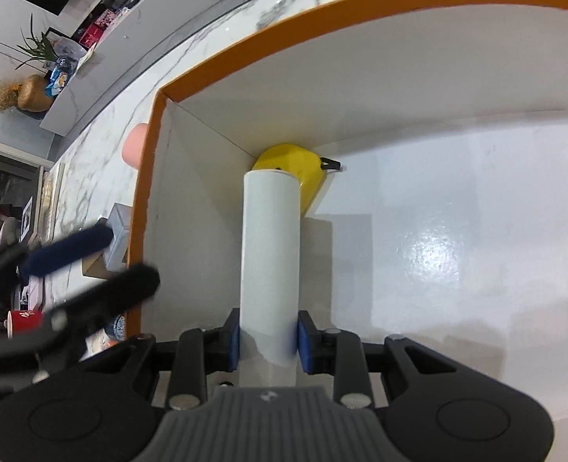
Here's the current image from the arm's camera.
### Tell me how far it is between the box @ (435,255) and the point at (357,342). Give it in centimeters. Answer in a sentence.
It comes to 10.7cm.

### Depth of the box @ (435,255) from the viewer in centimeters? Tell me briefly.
Approximately 16.4cm.

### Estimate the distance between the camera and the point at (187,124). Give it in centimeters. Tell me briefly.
Somewhere near 17.1cm.

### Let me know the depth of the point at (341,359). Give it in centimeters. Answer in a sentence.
It's 7.6cm away.

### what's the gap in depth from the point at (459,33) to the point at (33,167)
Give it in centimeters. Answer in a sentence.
It's 178.5cm deeper.

